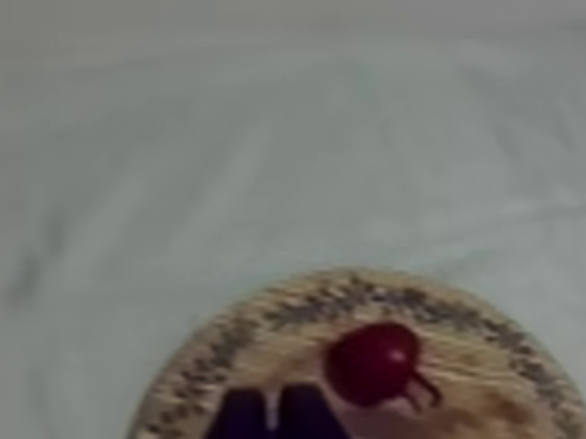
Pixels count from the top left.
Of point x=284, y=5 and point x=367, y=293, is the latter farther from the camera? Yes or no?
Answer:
No
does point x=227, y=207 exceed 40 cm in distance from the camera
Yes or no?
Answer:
Yes
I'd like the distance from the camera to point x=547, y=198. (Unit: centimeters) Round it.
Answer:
68 cm
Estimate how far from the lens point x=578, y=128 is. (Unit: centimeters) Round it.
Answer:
74 cm
